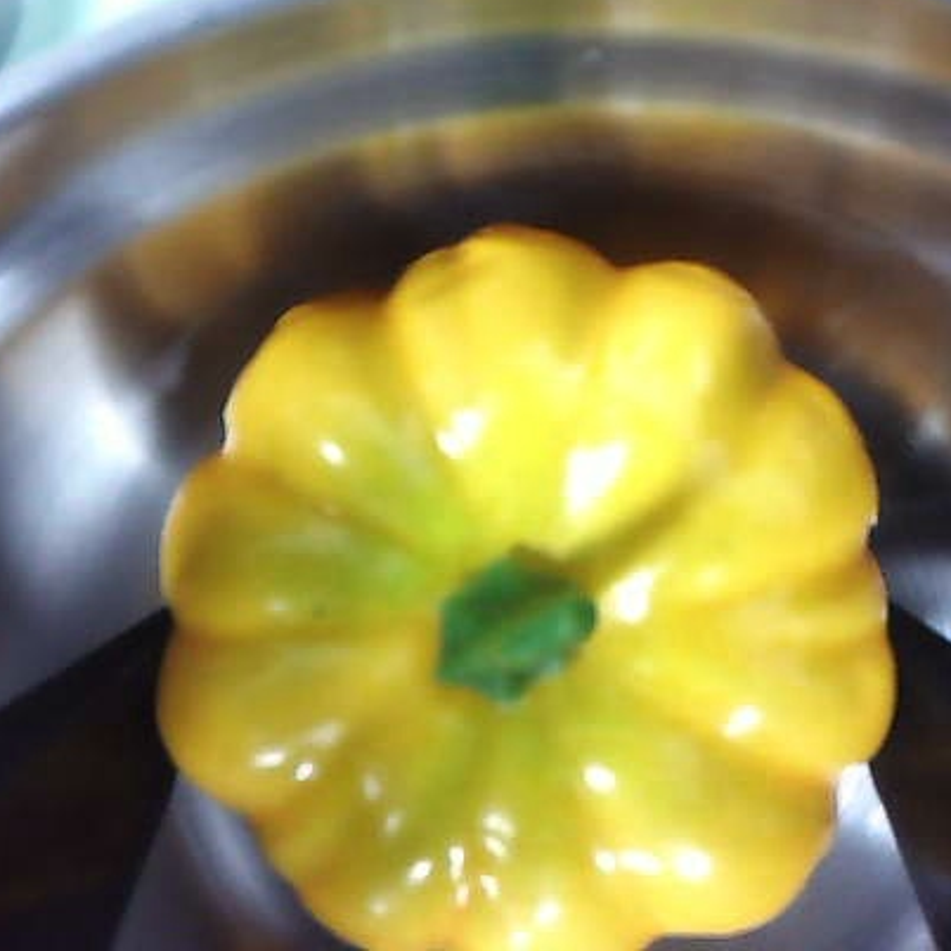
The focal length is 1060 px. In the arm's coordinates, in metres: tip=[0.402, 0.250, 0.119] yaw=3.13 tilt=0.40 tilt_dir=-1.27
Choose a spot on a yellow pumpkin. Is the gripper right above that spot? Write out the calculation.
Yellow pumpkin: at (528, 597)
Spot straight below the gripper: (528, 635)
Offset right in the picture ≈ 0.003 m
Offset up in the picture ≈ 0.010 m
Picture right, in the arm's axes = (cos(yaw), sin(yaw)) = (cos(3.13), sin(3.13)) = (-1.000, 0.012)
Picture up, in the arm's axes = (-sin(yaw), cos(yaw)) = (-0.012, -1.000)
Move = offset right × picture right + offset up × picture up = 0.003 × (-1.000, 0.012) + 0.010 × (-0.012, -1.000) = (-0.003, -0.010) m
Target = tip + move = (0.402, 0.250) + (-0.003, -0.010) = (0.399, 0.240) m
Length of the move = √((-0.003)² + (-0.010)²) = 0.010 m
Lined up (within 0.02 m)? 0.010 < 0.02, so yes
